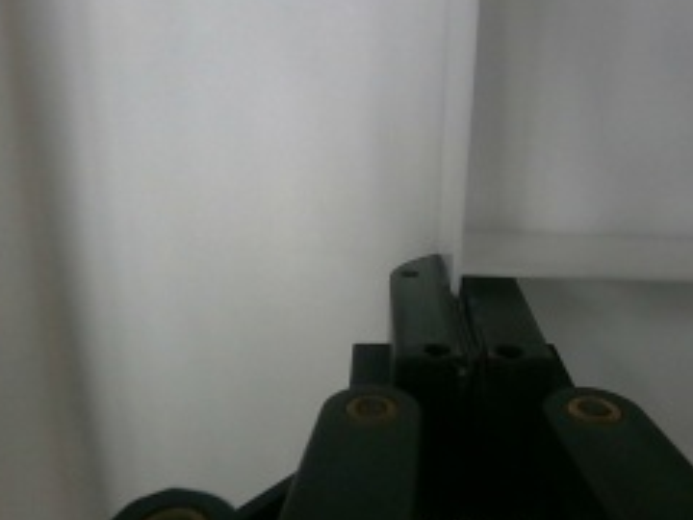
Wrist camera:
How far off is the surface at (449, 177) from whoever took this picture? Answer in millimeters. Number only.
102

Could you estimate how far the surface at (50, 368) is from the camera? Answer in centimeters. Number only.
12.9

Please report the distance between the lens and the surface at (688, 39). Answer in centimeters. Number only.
11.8

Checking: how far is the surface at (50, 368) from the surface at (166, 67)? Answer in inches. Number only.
2.6

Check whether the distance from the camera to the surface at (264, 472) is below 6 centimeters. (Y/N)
N.

